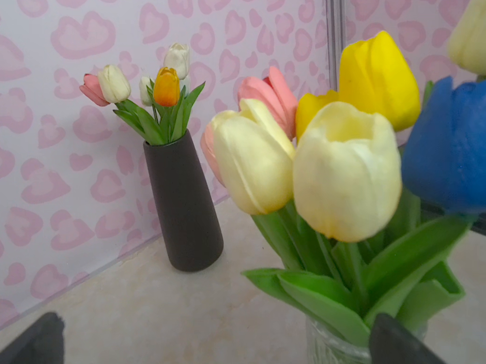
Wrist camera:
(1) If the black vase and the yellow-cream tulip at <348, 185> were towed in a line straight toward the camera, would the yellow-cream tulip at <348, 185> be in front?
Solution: yes
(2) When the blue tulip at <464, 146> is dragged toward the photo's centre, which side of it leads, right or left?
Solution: left
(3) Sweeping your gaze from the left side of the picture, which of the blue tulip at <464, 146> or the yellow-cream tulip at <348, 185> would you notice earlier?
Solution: the yellow-cream tulip
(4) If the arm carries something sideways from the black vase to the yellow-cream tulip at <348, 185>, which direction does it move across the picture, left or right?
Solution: right
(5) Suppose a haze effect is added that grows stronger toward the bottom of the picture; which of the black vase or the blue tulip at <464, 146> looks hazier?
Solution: the black vase
